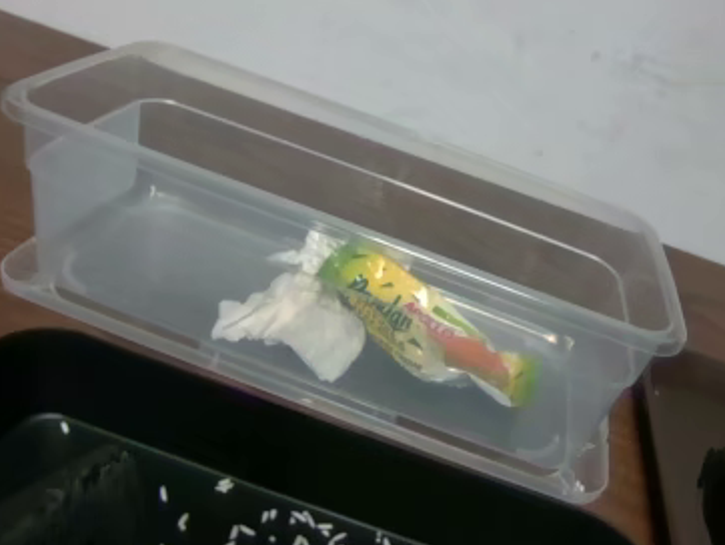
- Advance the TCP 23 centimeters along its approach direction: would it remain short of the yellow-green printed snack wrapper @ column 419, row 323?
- No
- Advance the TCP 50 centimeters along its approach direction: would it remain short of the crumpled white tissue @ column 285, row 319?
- No
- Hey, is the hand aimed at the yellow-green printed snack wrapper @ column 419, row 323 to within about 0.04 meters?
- No
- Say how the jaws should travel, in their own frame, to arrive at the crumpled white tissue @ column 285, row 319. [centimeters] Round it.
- Left 7 centimeters, down 10 centimeters and forward 20 centimeters
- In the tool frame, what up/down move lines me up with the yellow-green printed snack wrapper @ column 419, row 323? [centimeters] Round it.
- Down 9 centimeters
